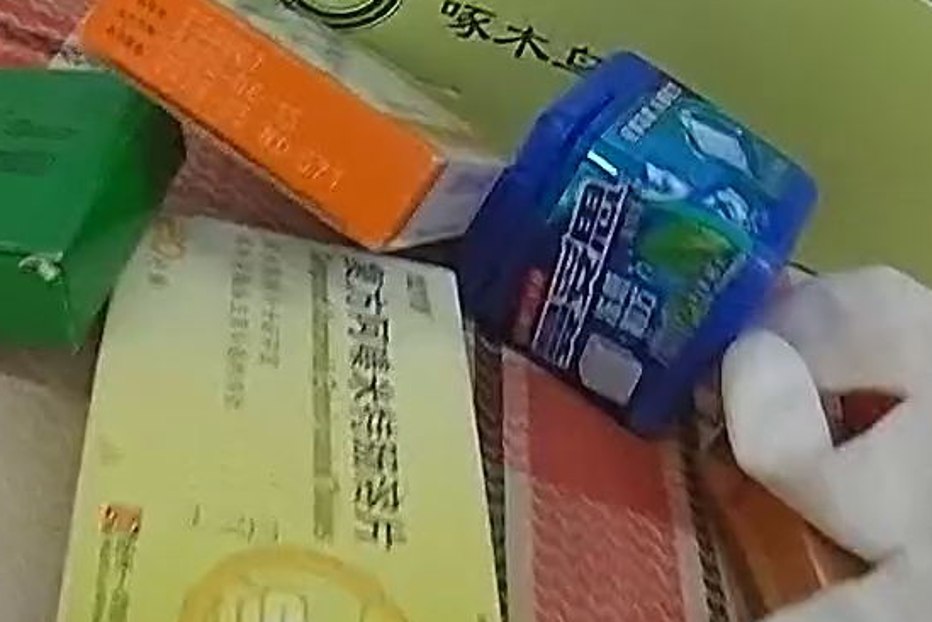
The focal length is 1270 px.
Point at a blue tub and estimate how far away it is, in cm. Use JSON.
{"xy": [644, 237], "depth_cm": 23.8}
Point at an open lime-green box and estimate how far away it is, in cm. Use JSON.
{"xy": [661, 24], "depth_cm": 29.0}
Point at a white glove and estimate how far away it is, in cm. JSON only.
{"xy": [864, 619], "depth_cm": 20.3}
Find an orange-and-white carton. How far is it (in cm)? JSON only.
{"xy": [287, 109], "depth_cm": 19.7}
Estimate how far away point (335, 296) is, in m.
0.230
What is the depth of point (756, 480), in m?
0.226
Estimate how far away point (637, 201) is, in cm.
23.5
